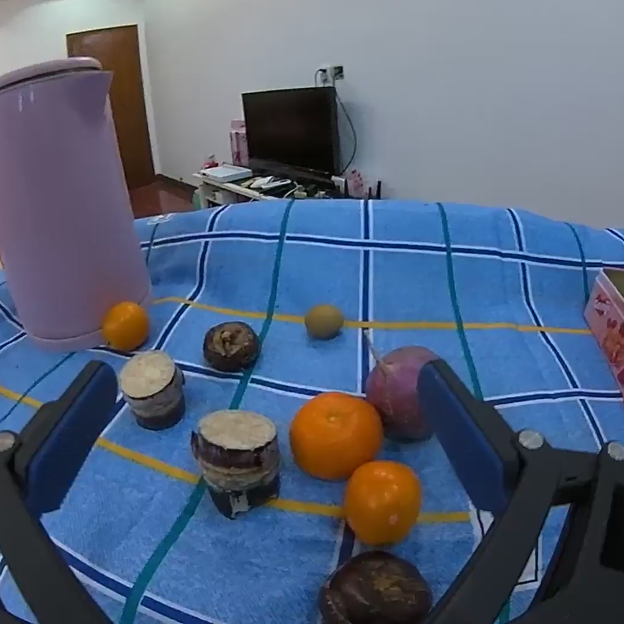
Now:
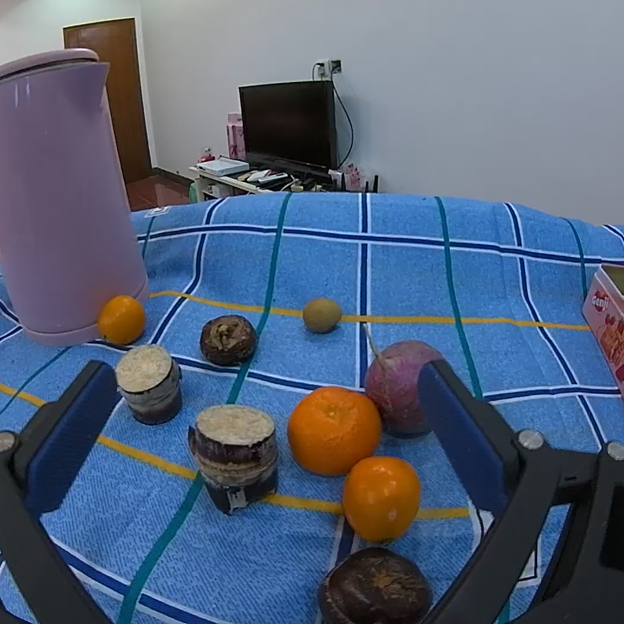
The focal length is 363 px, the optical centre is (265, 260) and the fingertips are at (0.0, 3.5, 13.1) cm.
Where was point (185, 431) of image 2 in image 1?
[188, 436]
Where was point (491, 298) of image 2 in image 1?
[492, 303]
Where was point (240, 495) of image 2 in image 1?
[242, 499]
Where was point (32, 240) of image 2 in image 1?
[41, 246]
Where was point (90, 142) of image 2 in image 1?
[93, 150]
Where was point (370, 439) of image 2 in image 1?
[371, 443]
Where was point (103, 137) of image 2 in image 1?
[107, 144]
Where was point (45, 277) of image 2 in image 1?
[53, 283]
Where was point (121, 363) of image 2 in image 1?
[125, 369]
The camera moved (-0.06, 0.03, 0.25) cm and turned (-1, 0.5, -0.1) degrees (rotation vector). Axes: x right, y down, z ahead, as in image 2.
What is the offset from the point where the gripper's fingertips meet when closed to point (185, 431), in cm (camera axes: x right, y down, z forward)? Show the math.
Same point in image 1: (188, 436)
Lens distortion: too large to triangulate
Estimated depth: about 18.7 cm
Right of the camera: about -4.6 cm
Down from the camera: about 9.7 cm
From the fingertips = (right, down, depth) - fingertips = (-4.6, 9.7, 18.7) - (0.0, 3.5, 13.1) = (-4.6, 6.2, 5.6) cm
Would the fingertips close on that exact spot? no
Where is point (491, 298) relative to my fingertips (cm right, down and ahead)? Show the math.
Same point in image 1: (492, 303)
Lens distortion: too large to triangulate
Estimated depth: about 26.5 cm
Right of the camera: about 19.3 cm
Down from the camera: about 3.3 cm
From the fingertips = (right, down, depth) - fingertips = (19.3, 3.3, 26.5) - (0.0, 3.5, 13.1) = (19.3, -0.2, 13.4) cm
Would the fingertips close on that exact spot? no
